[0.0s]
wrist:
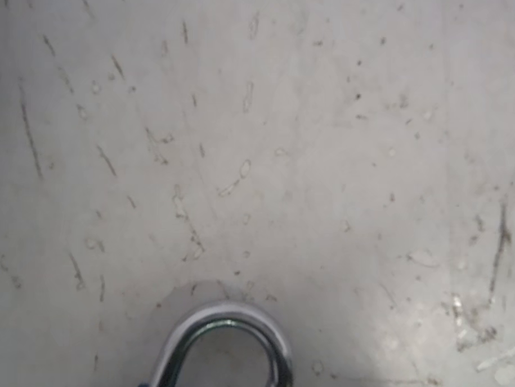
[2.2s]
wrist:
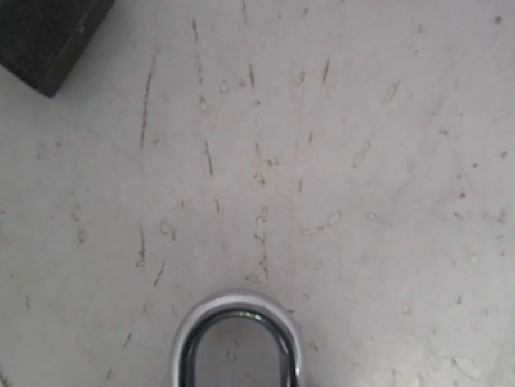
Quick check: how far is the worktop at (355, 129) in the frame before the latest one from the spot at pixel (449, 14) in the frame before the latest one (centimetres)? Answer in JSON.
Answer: {"estimate_cm": 3.2}
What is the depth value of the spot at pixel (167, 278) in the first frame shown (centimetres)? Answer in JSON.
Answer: {"estimate_cm": 9.2}
